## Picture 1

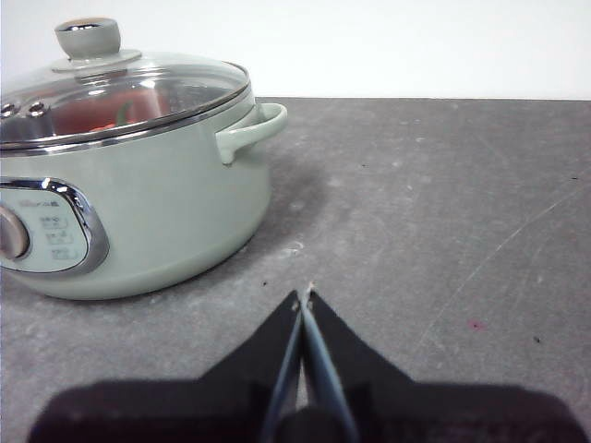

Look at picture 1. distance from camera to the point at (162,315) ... 0.316 meters
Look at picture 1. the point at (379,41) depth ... 0.713 meters
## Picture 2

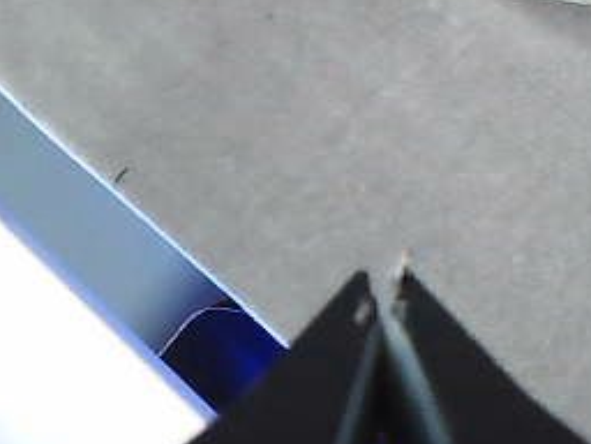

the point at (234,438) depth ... 0.091 meters
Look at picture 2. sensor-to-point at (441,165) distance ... 0.451 meters
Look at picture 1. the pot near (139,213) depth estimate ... 0.281 meters
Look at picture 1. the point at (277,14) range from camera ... 0.743 meters
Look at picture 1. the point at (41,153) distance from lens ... 0.252 meters
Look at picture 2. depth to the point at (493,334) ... 0.432 meters
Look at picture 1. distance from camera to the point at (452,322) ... 0.287 meters
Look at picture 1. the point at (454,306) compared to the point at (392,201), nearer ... the point at (454,306)
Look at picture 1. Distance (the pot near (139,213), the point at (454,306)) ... 0.229 meters
